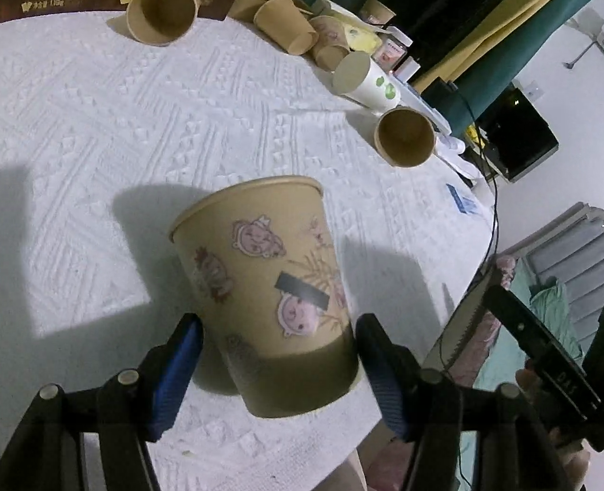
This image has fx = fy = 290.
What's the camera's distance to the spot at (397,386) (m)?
The depth is 0.072 m.
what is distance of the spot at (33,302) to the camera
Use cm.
8.6 cm or so.
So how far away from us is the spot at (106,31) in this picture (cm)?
That's 18.5 cm.
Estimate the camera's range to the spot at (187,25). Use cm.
21.0 cm from the camera.
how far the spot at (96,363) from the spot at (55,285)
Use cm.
I'd say 4.1 cm.
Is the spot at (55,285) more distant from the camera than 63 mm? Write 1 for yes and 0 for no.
1
